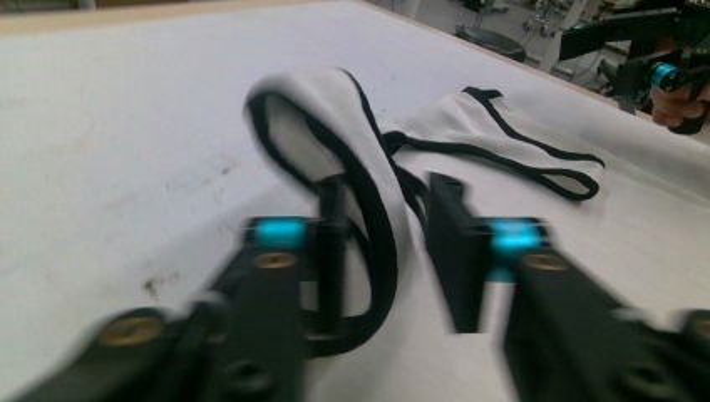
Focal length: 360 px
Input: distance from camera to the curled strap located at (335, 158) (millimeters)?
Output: I'd say 113 millimeters.
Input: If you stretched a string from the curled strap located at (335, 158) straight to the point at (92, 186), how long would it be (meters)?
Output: approx 0.130 meters
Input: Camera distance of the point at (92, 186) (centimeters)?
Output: Maybe 16.9 centimeters.
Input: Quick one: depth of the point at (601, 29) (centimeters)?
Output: Roughly 30.9 centimeters from the viewpoint.
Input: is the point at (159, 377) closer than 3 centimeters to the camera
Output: No
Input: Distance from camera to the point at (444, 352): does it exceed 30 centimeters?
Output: No
